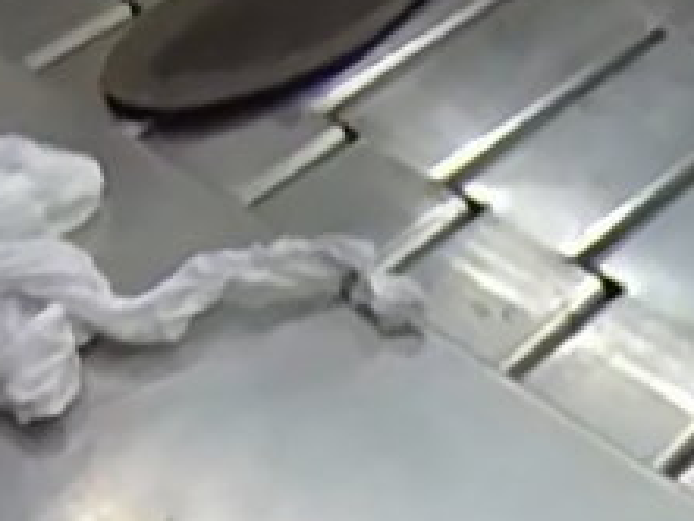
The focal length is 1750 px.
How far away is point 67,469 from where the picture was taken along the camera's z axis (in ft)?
1.679

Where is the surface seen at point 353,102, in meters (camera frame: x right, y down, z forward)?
(0.003, -0.063, 0.697)

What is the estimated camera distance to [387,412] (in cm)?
50.4

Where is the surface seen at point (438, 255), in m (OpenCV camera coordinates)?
(0.032, -0.002, 0.616)

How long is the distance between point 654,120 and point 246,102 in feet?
0.535

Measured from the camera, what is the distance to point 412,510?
1.567 feet

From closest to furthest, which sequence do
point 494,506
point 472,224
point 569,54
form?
1. point 494,506
2. point 472,224
3. point 569,54

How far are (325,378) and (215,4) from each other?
280mm

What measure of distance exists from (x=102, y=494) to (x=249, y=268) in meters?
0.085

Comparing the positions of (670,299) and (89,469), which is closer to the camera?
(89,469)

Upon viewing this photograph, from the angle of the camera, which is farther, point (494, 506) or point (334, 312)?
point (334, 312)

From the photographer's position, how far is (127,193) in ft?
1.959

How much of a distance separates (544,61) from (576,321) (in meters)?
0.147

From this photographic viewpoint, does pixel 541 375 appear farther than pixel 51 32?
No

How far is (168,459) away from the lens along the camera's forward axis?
0.507 meters

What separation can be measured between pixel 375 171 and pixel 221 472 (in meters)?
0.200

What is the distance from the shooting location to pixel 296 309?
54.1 cm

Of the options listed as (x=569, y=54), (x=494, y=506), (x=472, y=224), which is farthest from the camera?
(x=569, y=54)

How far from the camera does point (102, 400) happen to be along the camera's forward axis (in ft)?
1.725

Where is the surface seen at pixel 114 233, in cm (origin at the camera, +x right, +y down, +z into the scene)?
(-7.6, -0.9, 58.5)

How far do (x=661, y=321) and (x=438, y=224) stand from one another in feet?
0.329

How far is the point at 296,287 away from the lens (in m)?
0.541

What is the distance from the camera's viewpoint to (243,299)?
0.540m
